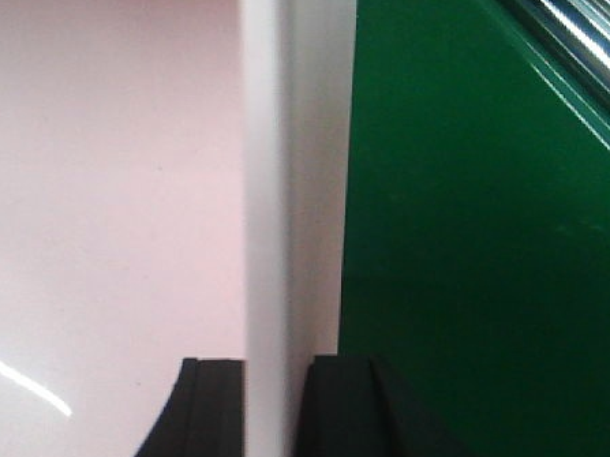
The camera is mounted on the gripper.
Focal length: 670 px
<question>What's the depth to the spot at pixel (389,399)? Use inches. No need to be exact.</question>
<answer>4 inches.</answer>
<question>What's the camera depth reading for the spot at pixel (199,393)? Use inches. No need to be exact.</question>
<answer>4 inches.</answer>
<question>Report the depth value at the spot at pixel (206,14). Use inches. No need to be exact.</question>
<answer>9 inches.</answer>
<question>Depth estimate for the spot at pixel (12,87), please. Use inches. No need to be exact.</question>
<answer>8 inches.</answer>
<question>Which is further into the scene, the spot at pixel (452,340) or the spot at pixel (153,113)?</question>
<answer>The spot at pixel (452,340).</answer>
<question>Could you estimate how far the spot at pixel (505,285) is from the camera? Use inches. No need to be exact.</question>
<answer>15 inches.</answer>
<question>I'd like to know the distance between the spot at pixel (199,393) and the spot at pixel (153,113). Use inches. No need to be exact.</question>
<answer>6 inches.</answer>
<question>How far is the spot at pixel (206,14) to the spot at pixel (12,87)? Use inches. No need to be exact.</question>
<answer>3 inches.</answer>
